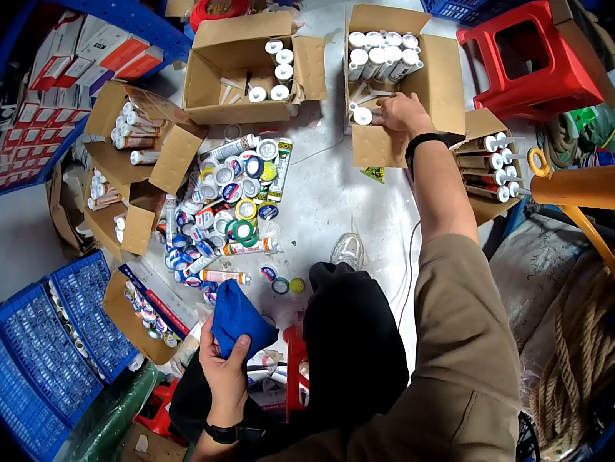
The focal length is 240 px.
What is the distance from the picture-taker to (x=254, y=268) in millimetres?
884

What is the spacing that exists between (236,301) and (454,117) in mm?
611

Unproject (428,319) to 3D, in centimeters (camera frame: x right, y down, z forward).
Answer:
(13.1, 9.7, 22.2)

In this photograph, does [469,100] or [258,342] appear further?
[469,100]

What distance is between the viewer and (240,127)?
0.75 meters

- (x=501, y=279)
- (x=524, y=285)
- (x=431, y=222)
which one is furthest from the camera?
(x=501, y=279)

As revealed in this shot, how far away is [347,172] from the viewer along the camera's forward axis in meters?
0.76

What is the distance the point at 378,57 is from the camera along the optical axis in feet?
1.56

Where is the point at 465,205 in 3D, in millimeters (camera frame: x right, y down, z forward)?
(210, -33, 262)

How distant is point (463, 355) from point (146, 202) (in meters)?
0.97

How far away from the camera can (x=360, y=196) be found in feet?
2.59

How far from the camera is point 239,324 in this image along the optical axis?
0.32 m

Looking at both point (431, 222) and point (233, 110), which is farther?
point (233, 110)

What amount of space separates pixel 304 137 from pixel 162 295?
89.7 cm

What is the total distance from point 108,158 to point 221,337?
0.75 m

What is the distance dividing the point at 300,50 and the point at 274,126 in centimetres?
27.0

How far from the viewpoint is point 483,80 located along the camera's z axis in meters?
0.60

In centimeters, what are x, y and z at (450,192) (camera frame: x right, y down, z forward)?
(18.9, -5.1, 27.0)

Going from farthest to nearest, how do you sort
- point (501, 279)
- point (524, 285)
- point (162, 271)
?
point (162, 271)
point (501, 279)
point (524, 285)

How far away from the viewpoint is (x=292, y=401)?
617mm

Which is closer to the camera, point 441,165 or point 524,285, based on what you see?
point 441,165

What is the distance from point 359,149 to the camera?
527mm

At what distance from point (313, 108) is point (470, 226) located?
0.64 metres
